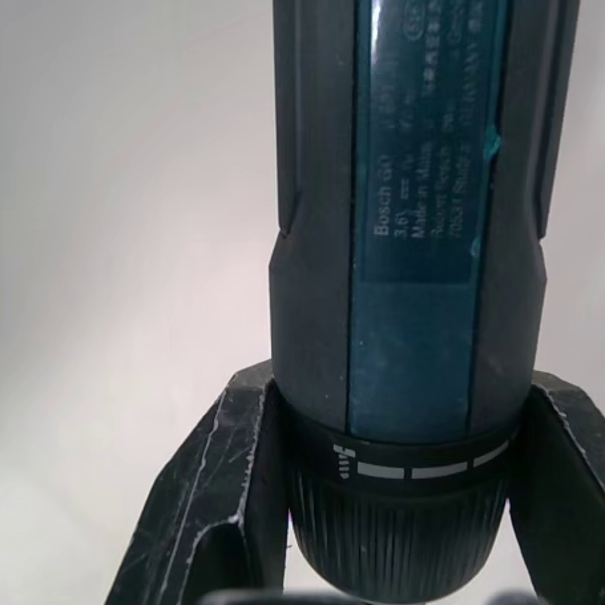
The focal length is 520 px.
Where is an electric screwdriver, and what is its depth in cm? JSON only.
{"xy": [419, 107], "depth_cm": 5.7}
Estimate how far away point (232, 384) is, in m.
0.08
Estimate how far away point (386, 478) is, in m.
0.07
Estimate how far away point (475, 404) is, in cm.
6.6
